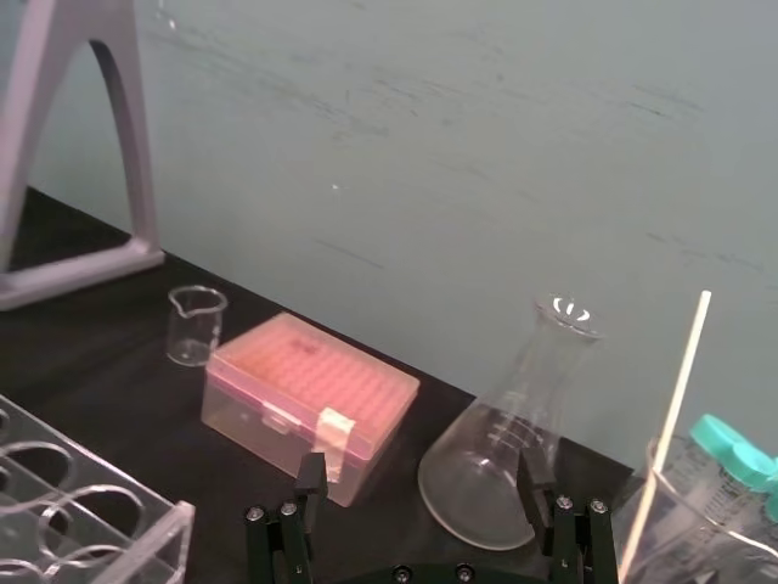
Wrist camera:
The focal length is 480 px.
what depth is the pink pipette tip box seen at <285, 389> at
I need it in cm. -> approx. 28.6 centimetres
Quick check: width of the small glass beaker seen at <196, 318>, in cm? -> approx. 3.5 centimetres
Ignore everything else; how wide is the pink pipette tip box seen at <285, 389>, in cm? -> approx. 11.6 centimetres
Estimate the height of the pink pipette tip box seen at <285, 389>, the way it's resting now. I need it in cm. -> approx. 5.6 centimetres
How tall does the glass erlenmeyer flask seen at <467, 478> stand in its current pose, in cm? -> approx. 14.7 centimetres
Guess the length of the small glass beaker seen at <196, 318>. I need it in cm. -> approx. 6.0 centimetres
